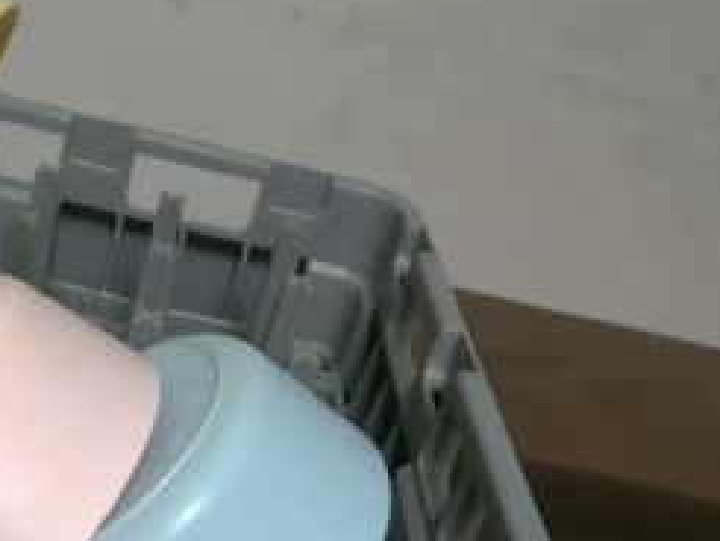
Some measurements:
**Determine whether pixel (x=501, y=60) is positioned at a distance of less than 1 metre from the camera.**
yep

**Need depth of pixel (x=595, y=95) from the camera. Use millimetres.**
616 millimetres

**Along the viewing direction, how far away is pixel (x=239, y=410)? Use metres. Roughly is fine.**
0.22 metres

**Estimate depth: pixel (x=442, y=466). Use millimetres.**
316 millimetres

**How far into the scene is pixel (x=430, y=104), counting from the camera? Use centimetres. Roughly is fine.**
61 centimetres

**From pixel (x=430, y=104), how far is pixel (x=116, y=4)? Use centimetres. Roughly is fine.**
20 centimetres

